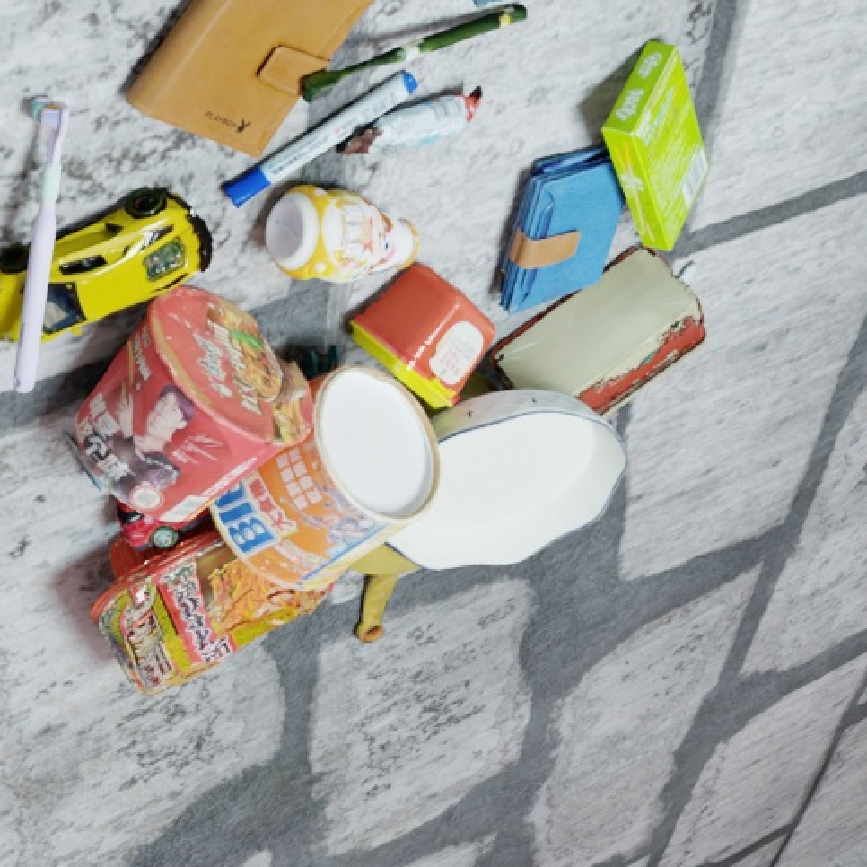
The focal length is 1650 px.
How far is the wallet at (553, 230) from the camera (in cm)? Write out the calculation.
Edges: (588, 147), (541, 305)
Real span ≈ 12.8 cm
Span in the image = √((588 − 541)² + (305 − 147)²) = 165 px
Distance = focal length × real span / span in the image = 1650 × 12.8 / 165 = 128.0 cm
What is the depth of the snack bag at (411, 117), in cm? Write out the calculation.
Edges: (339, 149), (480, 104)
Real span ≈ 10.0 cm
Span in the image = √((480 − 339)² + (149 − 104)²) = 148 px
Distance = focal length × real span / span in the image = 1650 × 10.0 / 148 = 111.5 cm
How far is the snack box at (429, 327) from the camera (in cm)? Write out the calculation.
Edges: (359, 306), (461, 397)
Real span ≈ 10.3 cm
Span in the image = √((461 − 359)² + (397 − 306)²) = 137 px
Distance = focal length × real span / span in the image = 1650 × 10.3 / 137 = 124.1 cm
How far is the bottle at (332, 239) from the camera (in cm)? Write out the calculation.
Edges: (264, 228), (420, 242)
Real span ≈ 10.6 cm
Span in the image = √((420 − 264)² + (242 − 228)²) = 157 px
Distance = focal length × real span / span in the image = 1650 × 10.6 / 157 = 111.4 cm
